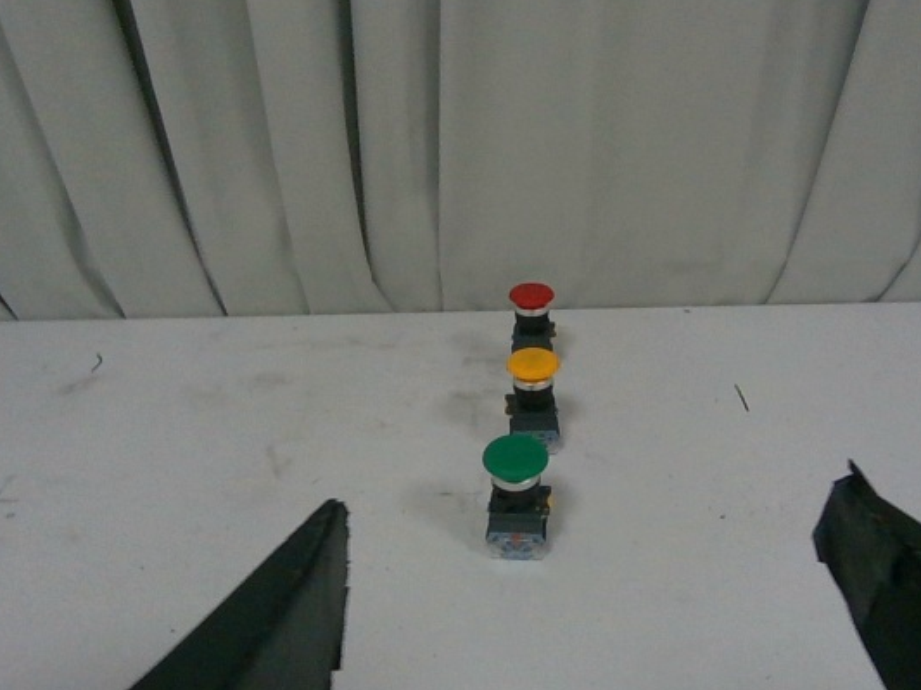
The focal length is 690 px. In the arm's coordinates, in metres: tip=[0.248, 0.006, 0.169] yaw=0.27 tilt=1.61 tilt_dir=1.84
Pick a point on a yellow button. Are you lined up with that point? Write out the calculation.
Yellow button: at (533, 389)
Going straight down, the gripper lands: below the picture
Gap right in the picture ~ 0.007 m
Gap up in the picture ~ 0.335 m
Picture right, in the arm's axes = (cos(yaw), sin(yaw)) = (cos(0.27), sin(0.27)) = (0.964, 0.267)
Picture up, in the arm's axes = (-sin(yaw), cos(yaw)) = (-0.267, 0.964)
Move = gap right * picture right + gap up * picture up = 0.007 * (0.964, 0.267) + 0.335 * (-0.267, 0.964) = (-0.083, 0.325) m
New position = tip + move = (0.248, 0.006) + (-0.083, 0.325) = (0.165, 0.331) m
Distance to move = sqrt((-0.083)**2 + 0.325**2) = 0.335 m
Lined up (within 0.02 m)? 0.335 >= 0.02, so no
